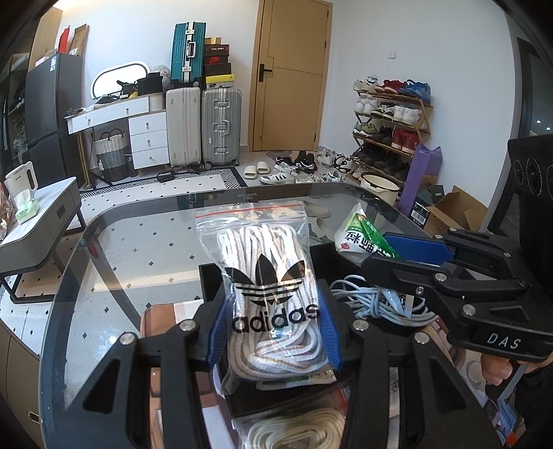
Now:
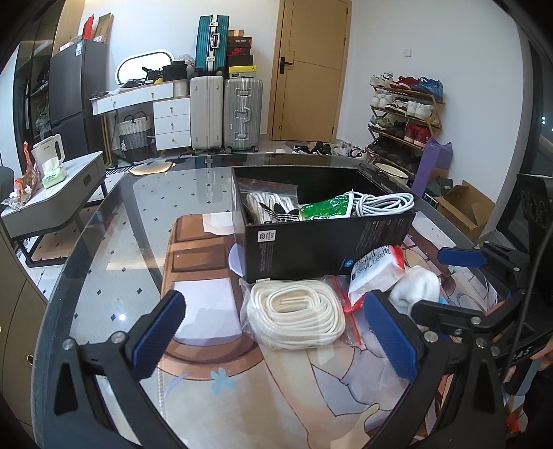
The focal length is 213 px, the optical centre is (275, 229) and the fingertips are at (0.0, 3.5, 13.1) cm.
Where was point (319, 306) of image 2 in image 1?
[324, 440]
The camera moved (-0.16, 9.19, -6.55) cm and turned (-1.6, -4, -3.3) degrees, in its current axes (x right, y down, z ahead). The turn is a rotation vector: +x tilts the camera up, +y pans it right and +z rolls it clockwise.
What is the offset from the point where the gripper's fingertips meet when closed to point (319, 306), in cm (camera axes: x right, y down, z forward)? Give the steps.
Same point in image 1: (324, 440)
Lens distortion: too large to triangulate
Depth by eye ≈ 16.1 cm
Right of the camera ≈ 3.5 cm
Down from the camera ≈ 6.2 cm
Offset = (right, down, depth) − fingertips = (3.5, 6.2, 16.1) − (0.0, 3.5, 13.1) = (3.5, 2.7, 3.0) cm
Between the fingers? no
